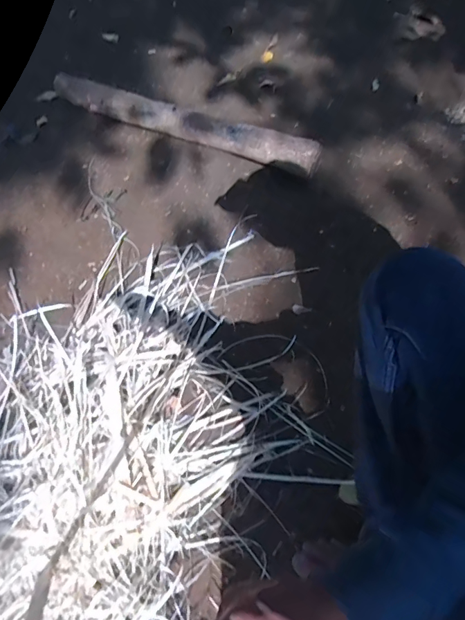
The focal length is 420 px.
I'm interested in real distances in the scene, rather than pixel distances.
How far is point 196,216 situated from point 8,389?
0.554 metres

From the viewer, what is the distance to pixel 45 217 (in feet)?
3.514

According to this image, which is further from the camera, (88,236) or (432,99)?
(432,99)

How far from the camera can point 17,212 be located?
1095 mm

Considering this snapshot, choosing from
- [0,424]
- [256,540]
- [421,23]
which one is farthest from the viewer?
[421,23]

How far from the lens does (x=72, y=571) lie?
23.46 inches

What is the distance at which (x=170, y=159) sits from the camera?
1.189m

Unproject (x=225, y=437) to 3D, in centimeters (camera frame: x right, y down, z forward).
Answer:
(-1.2, 21.6, 71.8)

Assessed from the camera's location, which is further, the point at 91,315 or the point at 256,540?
the point at 91,315

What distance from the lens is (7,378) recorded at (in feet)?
2.556

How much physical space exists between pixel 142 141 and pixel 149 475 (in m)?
0.953

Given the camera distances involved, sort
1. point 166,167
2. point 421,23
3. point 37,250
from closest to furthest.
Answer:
point 37,250, point 166,167, point 421,23

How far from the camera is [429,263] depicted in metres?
0.459

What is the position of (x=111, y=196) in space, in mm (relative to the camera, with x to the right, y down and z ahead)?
(-306, -287, 1070)

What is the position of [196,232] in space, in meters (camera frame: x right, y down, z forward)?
(-0.085, -0.185, 1.008)

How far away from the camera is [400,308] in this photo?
431mm

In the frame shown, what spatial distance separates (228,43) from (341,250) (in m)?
1.156

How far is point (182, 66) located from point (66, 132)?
1.665 ft

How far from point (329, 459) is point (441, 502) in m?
0.408

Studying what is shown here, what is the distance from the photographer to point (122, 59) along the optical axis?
1519 mm

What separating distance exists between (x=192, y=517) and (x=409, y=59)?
5.386ft

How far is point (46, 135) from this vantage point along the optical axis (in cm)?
135.0

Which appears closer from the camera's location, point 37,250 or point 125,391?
point 125,391
